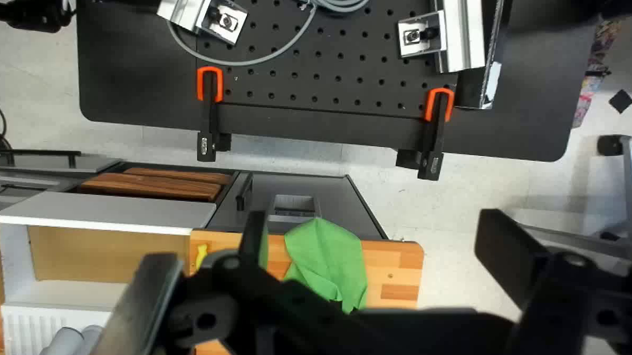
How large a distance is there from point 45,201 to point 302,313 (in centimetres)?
88.0

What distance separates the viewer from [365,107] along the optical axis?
45.9 cm

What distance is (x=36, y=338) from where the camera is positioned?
69.9 centimetres

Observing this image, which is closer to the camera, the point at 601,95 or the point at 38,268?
the point at 38,268

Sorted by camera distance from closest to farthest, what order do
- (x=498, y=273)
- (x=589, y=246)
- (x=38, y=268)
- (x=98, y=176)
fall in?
(x=498, y=273)
(x=38, y=268)
(x=98, y=176)
(x=589, y=246)

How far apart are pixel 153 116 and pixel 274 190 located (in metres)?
0.538

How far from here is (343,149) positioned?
120.8 cm

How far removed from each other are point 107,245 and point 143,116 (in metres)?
0.402

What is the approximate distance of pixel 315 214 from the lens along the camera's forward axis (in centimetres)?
79.7

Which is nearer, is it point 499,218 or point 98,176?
point 499,218

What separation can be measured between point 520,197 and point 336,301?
2.857 ft

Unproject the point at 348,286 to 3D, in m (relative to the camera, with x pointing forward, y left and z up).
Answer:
(0.653, -0.055, -0.185)

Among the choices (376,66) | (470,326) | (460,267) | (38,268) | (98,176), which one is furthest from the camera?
(460,267)

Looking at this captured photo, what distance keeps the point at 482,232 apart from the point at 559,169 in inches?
50.02

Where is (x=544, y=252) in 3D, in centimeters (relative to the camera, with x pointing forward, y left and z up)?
(12.7, -7.4, -2.5)

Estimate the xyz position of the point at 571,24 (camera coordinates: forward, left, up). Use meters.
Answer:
(0.450, -0.292, 0.176)

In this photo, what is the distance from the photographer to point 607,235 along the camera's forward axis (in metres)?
1.232

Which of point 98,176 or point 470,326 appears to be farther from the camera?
point 98,176

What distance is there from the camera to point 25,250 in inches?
29.35

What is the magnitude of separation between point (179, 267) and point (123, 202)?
31.28 inches

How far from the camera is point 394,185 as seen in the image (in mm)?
1232

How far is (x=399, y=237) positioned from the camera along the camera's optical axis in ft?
4.164

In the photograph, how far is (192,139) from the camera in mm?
1200
